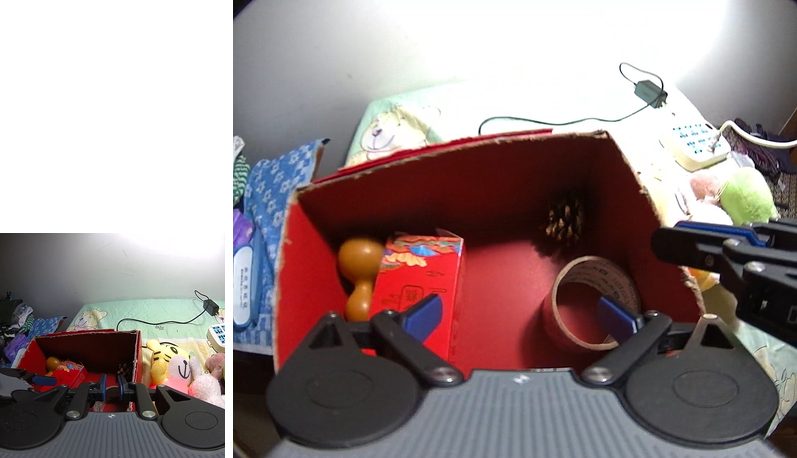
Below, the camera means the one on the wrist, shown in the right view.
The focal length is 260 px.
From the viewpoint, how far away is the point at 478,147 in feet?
0.61

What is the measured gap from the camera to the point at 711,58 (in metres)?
0.45

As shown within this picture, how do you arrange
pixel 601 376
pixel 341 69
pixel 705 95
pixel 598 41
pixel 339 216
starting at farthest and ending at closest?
pixel 705 95, pixel 598 41, pixel 341 69, pixel 339 216, pixel 601 376

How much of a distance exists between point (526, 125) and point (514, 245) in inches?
8.41

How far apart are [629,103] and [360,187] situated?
19.82 inches

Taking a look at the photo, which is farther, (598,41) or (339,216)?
(598,41)

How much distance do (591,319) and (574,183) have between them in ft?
0.45

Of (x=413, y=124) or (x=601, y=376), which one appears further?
(x=413, y=124)

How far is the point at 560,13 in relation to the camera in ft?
1.19

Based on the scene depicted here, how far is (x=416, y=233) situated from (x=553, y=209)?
144 mm

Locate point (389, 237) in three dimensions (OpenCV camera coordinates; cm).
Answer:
(-13.3, 0.2, 23.8)

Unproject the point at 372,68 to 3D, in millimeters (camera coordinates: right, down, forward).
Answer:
(-292, -325, 371)

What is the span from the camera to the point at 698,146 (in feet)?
1.20

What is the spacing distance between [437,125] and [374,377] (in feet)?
1.32

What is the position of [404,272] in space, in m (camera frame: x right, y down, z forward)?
(-0.108, 0.033, 0.221)

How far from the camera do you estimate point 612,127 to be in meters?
0.41

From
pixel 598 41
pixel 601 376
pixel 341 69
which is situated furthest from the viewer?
pixel 598 41

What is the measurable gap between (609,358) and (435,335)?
169 millimetres

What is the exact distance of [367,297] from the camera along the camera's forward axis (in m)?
0.22

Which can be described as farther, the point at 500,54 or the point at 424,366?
the point at 500,54

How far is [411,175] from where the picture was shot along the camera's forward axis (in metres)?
0.19

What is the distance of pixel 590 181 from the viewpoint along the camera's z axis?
24.7cm

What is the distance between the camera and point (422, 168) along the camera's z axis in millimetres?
186
